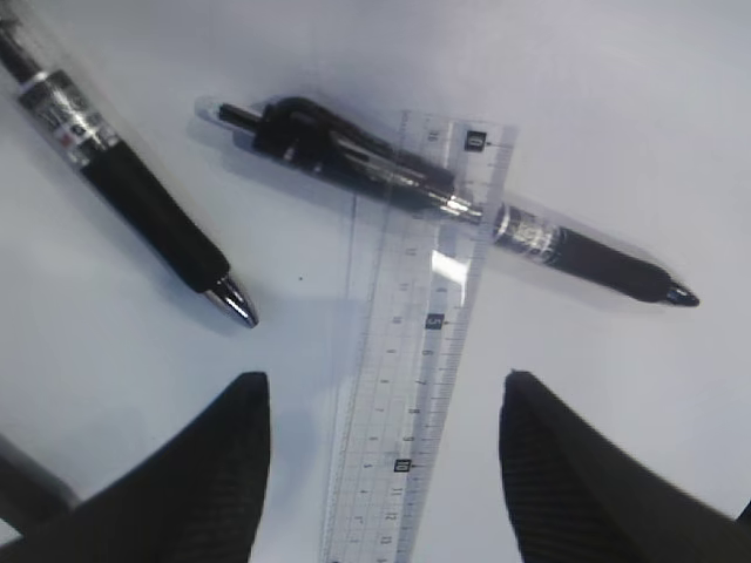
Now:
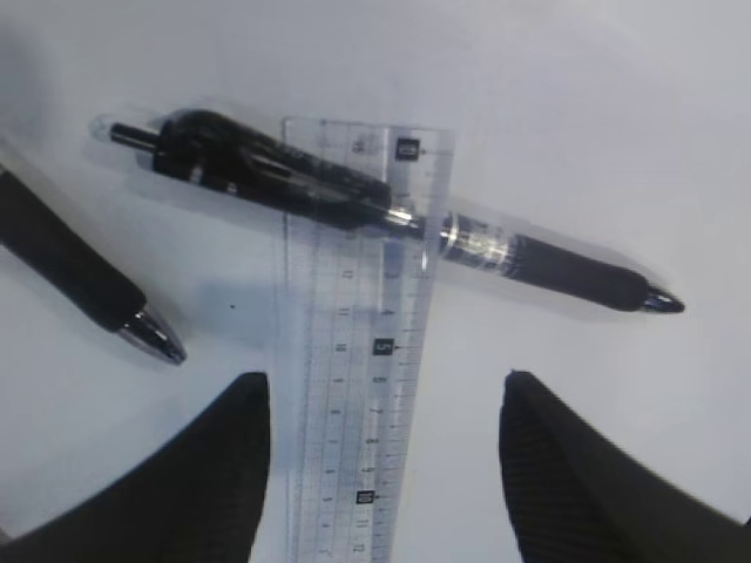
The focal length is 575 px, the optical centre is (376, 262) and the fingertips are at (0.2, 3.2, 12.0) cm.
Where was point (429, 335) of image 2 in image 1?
[475, 314]
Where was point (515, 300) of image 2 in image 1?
[553, 287]
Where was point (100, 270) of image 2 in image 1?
[194, 236]
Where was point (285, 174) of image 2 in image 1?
[364, 158]
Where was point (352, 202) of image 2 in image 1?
[420, 187]
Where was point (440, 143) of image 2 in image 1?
[503, 137]
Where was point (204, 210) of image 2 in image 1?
[288, 189]
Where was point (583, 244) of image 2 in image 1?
[615, 239]
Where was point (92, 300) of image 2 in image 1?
[185, 262]
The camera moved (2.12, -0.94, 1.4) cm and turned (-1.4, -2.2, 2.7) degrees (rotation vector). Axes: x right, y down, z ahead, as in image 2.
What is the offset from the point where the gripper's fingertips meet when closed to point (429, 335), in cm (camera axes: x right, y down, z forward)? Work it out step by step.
Same point in image 1: (475, 314)
Lens distortion: small
With the camera's turn undone = (475, 314) rotated by (1.4, 2.2, -2.7) degrees = (500, 295)
Parallax in x = 500 - 429 = 71 px
Pixels from centre = 500 - 376 = 124 px
Depth = (focal length * move right - pixels from centre * move ahead) / parallax = (575 * 2.12 - 124 * 1.4) / 71 = (1219 - 173.6) / 71 = 1045.4 / 71 = 14.7 cm
Right of the camera = (x - centre x) * depth / focal length = (429 - 376) * 14.7 / 575 = 1.4 cm
Down from the camera = (y - centre y) * depth / focal length = (335 - 262) * 14.7 / 575 = 1.9 cm
From the fingertips = (right, down, depth) - fingertips = (1.4, 1.9, 14.7) - (0.2, 3.2, 12.0) = (1.2, -1.3, 2.7) cm
Between the fingers? no
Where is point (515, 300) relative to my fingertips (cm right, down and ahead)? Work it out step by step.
Same point in image 1: (553, 287)
Lens distortion: small
With the camera's turn undone = (553, 287) rotated by (1.4, 2.2, -2.7) degrees = (578, 264)
Parallax in x = 578 - 515 = 63 px
Pixels from centre = 578 - 376 = 202 px
Depth = (focal length * move right - pixels from centre * move ahead) / parallax = (575 * 2.12 - 202 * 1.4) / 63 = (1219 - 282.8) / 63 = 936.2 / 63 = 14.9 cm
Right of the camera = (x - centre x) * depth / focal length = (515 - 376) * 14.9 / 575 = 3.6 cm
Down from the camera = (y - centre y) * depth / focal length = (300 - 262) * 14.9 / 575 = 1.0 cm
From the fingertips = (right, down, depth) - fingertips = (3.6, 1.0, 14.9) - (0.2, 3.2, 12.0) = (3.4, -2.2, 2.9) cm
Between the fingers? no
